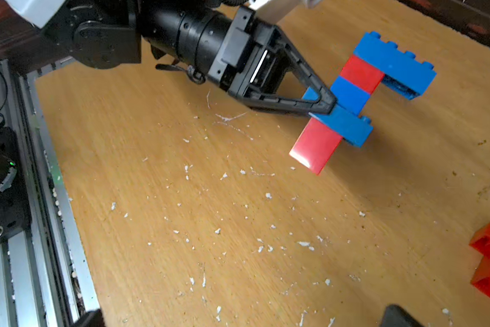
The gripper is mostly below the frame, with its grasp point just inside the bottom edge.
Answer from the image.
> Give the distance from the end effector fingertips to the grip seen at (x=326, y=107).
190 mm.
